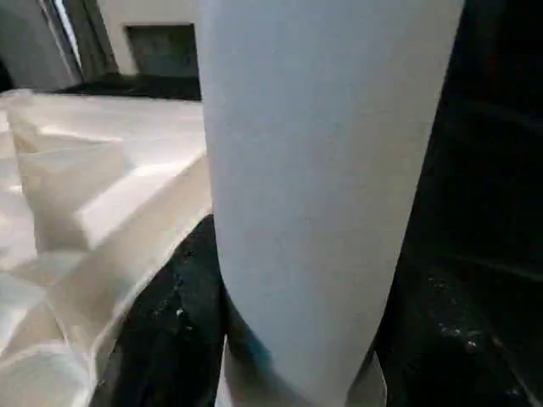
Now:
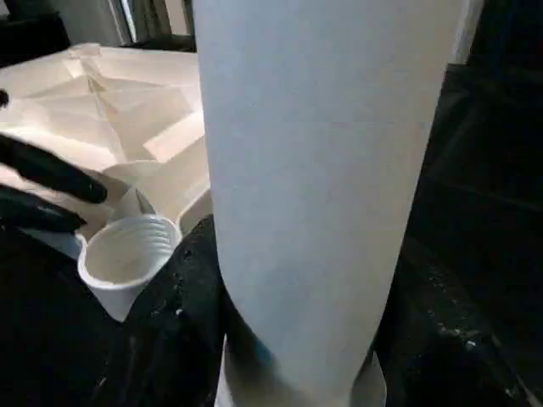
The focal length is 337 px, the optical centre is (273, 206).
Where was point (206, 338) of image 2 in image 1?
on the gripper
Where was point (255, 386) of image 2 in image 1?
on the gripper
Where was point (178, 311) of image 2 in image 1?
on the gripper
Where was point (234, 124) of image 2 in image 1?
moved
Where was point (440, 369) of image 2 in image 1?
on the gripper
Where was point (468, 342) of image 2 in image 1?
on the gripper
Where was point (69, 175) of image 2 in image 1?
out of view
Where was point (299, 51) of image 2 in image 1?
out of view
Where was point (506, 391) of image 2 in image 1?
on the gripper
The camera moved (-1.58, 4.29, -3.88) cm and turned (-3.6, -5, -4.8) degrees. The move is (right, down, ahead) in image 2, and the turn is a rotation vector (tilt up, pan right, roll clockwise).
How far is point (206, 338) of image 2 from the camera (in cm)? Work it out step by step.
Same point in image 1: it moves with the camera, so can't triangulate
Estimated depth ~ 6.4 cm
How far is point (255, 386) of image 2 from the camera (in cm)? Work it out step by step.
Same point in image 1: it moves with the camera, so can't triangulate
Estimated depth ~ 7.6 cm
